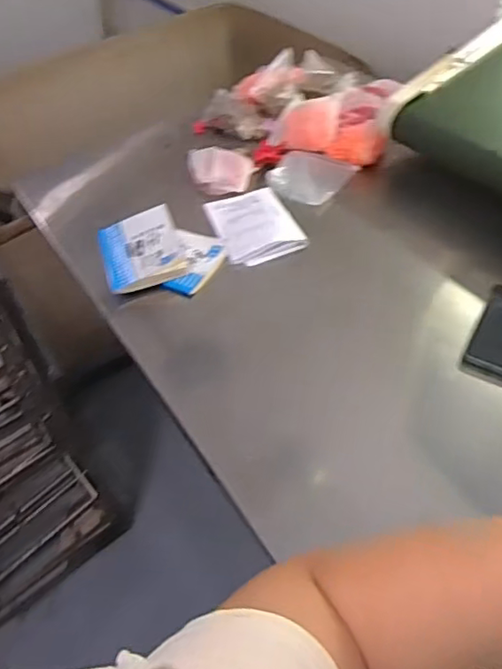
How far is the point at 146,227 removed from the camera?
40.40 inches

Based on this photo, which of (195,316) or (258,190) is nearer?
(258,190)

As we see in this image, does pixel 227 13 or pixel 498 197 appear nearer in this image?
pixel 498 197

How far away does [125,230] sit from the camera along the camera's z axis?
3.337 feet

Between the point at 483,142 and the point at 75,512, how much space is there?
118.7cm

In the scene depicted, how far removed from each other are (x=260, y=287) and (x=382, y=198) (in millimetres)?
976

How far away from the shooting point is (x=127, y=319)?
1792 mm

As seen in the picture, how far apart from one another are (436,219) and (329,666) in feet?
3.172

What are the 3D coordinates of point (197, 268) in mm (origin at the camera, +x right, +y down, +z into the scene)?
(-89, -112, 972)

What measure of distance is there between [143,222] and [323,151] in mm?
411

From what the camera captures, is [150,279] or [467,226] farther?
[467,226]

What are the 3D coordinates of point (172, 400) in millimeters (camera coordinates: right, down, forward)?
(-272, 218, 2049)

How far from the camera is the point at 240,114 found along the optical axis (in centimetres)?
123.0

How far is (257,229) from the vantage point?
1029mm

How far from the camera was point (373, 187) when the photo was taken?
110.3cm

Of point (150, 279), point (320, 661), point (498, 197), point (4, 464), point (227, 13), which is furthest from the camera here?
point (227, 13)

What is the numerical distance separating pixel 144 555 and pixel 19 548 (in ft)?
1.147

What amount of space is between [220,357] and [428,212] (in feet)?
3.595

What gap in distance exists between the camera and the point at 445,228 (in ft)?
3.723

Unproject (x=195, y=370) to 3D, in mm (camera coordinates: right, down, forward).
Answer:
(-197, 118, 2081)

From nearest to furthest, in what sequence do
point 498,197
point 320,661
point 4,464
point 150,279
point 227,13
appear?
point 320,661 → point 150,279 → point 498,197 → point 4,464 → point 227,13

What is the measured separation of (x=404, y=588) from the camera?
0.328 m

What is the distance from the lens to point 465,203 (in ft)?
3.622
